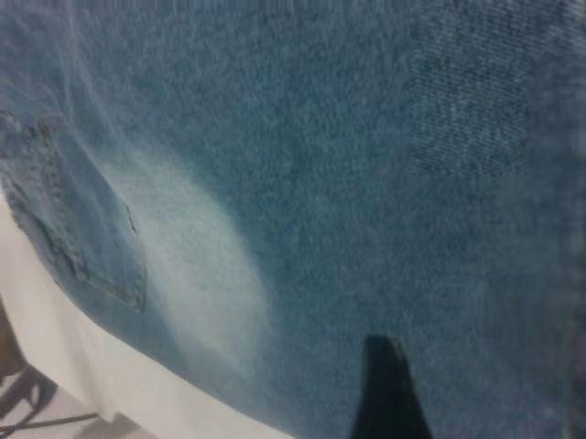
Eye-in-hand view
1. The spot at pixel <86, 385> from the spot at pixel <90, 412>, distance in m?
0.046 meters
2. How far into the scene is the spot at pixel <86, 385>, counting from the camera in m?
0.552 meters
3. From where the camera is, is the spot at pixel <385, 373> the more distant one compared to the spot at pixel <92, 343>? Yes or no?
No
4. Need the closer of the spot at pixel <387, 374> and the spot at pixel <90, 412> to the camera.
The spot at pixel <387, 374>
5. Tell me if the spot at pixel <131, 360> is beyond 0.22 meters from the camera. Yes or no?
Yes
6. I'd like the distance from the camera to the spot at pixel <124, 364>. Report lengths in m.
0.436 meters
